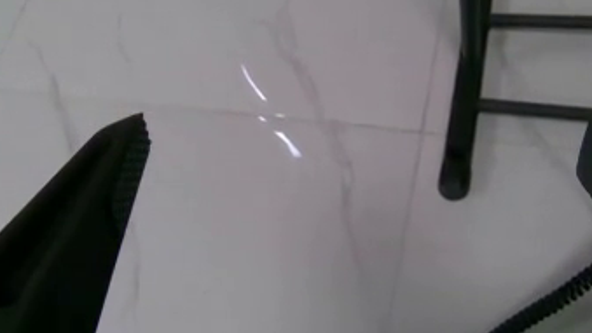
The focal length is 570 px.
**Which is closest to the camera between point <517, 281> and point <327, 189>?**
point <517, 281>

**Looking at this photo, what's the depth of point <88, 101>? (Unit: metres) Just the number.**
0.985

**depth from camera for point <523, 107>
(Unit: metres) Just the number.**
0.779

